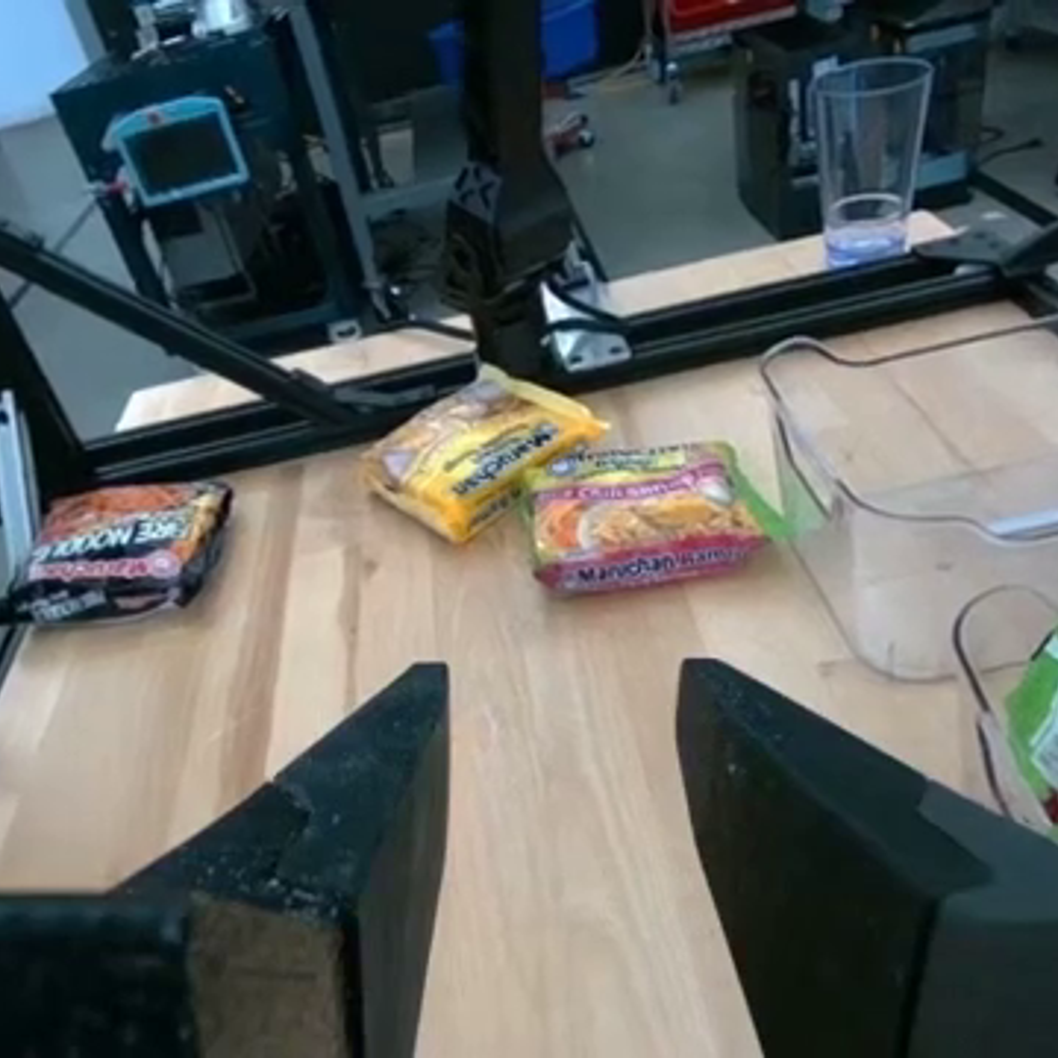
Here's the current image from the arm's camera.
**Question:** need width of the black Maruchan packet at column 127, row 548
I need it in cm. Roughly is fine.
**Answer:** The black Maruchan packet at column 127, row 548: about 12 cm.

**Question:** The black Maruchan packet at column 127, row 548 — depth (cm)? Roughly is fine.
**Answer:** 62 cm.

